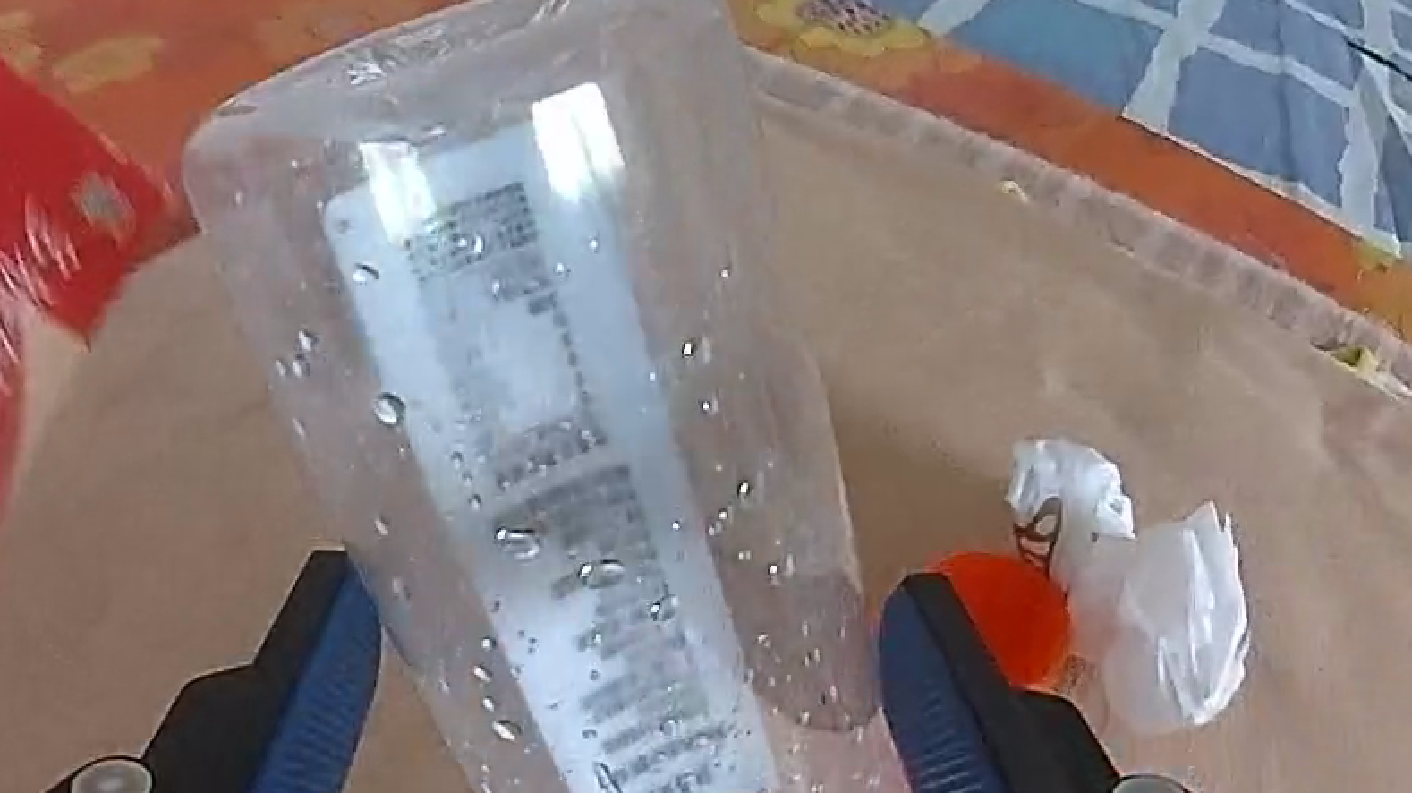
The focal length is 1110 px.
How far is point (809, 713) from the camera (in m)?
0.12
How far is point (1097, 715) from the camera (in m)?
0.28
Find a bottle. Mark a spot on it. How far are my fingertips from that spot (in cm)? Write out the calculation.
Where the fingertips would meet: pixel (630, 596), depth ~ 12.9 cm
Bottle: pixel (577, 482), depth ~ 10.0 cm
Forward = object depth - fingertip depth = 10.0 - 12.9 = -2.9 cm
Right of the fingertips ~ -0.5 cm
Down from the fingertips ~ -1.9 cm
Distance = sqrt(forward**2 + right**2 + down**2) = sqrt((-2.9)**2 + (-0.5)**2 + (-1.9)**2) = 3.5 cm
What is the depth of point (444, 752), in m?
0.27
